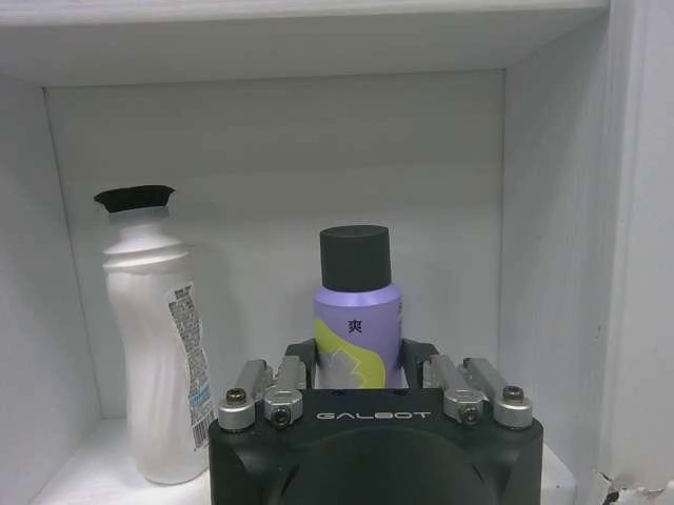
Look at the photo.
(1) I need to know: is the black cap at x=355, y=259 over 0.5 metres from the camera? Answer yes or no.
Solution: no
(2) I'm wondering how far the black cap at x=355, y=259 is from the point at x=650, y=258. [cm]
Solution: Just about 11.9 centimetres.
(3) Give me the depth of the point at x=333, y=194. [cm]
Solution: Roughly 24.8 centimetres.
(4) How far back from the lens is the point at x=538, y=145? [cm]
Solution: About 21.2 centimetres.
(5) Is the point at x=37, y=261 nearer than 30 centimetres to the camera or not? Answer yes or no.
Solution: yes
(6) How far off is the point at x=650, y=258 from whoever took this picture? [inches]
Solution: I'd estimate 6.2 inches.
